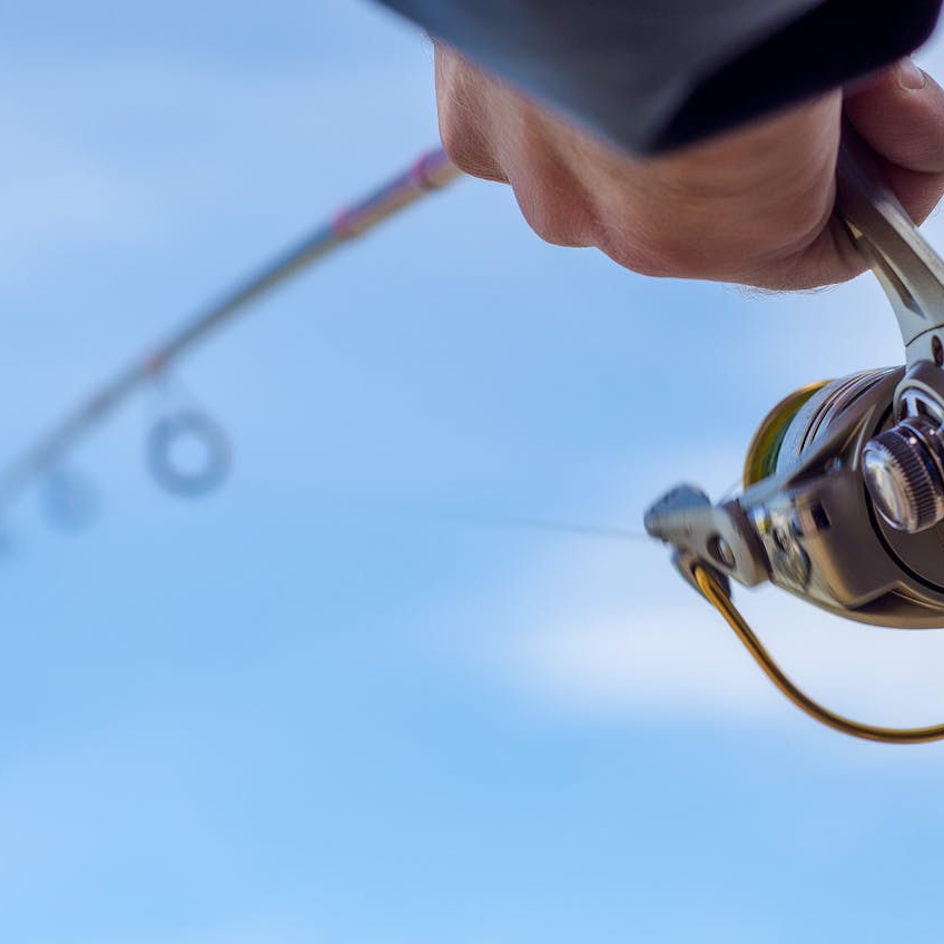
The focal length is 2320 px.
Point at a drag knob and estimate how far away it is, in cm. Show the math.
Location: (908, 475)
Edge pixels: (902, 422), (914, 532)
Apparent size = √((914 − 902)² + (532 − 422)²) = 111 px
True size ≈ 2.1 cm
Depth = focal length × true size / apparent size = 2320 × 2.1 / 111 = 43.9 cm
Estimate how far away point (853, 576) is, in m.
0.462
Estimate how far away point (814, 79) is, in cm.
34.5
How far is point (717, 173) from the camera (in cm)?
41.0
